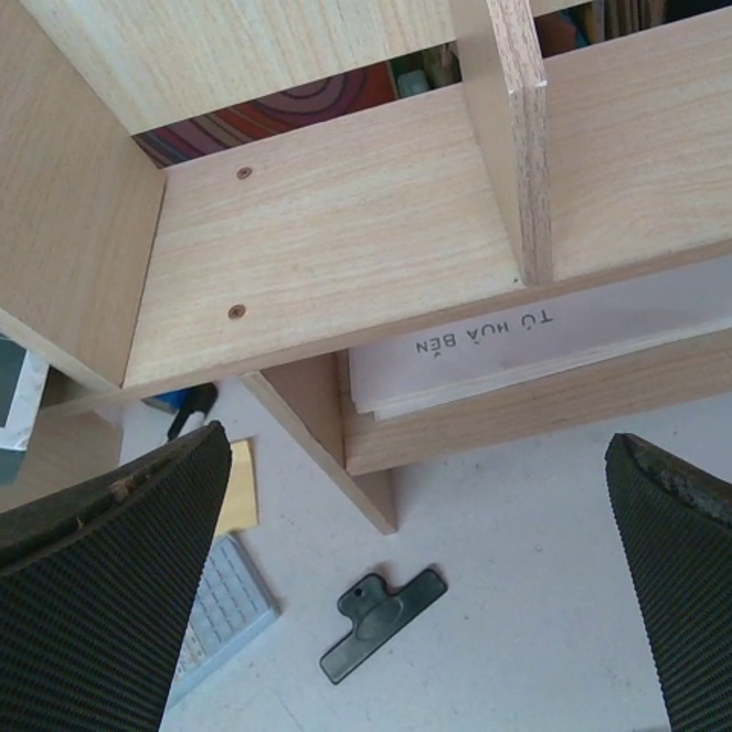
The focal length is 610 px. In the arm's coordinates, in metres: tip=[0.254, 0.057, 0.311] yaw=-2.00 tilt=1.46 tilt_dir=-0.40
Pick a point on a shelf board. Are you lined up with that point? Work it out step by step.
Shelf board: at (336, 229)
Where the gripper would land, going straight down: (524, 644)
Gap right in the picture: about -0.054 m
Gap up in the picture: about 0.142 m
Picture right, in the arm's axes = (cos(yaw), sin(yaw)) = (cos(-2.00), sin(-2.00)) = (-0.416, -0.909)
Picture up, in the arm's axes = (-sin(yaw), cos(yaw)) = (0.909, -0.416)
Move = gap right * picture right + gap up * picture up = -0.054 * (-0.416, -0.909) + 0.142 * (0.909, -0.416) = (0.152, -0.010) m
Goal = tip + move = (0.254, 0.057) + (0.152, -0.010) = (0.406, 0.047) m
Distance to move = sqrt(0.152^2 + (-0.010)^2) = 0.152 m
Lined up (within 0.02 m)? 0.152 >= 0.02, so no
